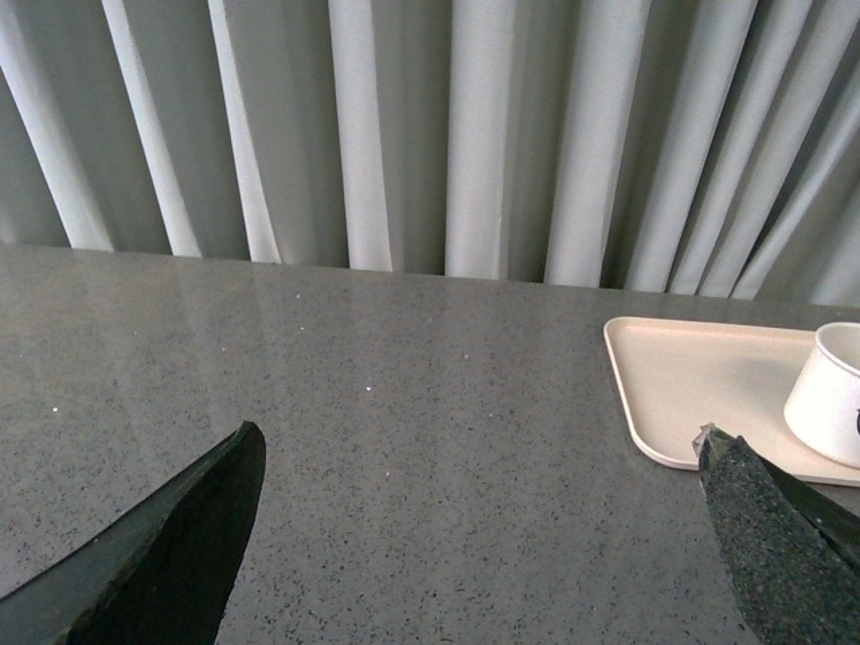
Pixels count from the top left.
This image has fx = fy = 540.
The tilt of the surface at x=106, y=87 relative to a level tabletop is 84°.
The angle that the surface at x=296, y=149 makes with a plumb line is 6°.
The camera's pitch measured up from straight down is 60°.
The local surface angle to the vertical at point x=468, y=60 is 5°.
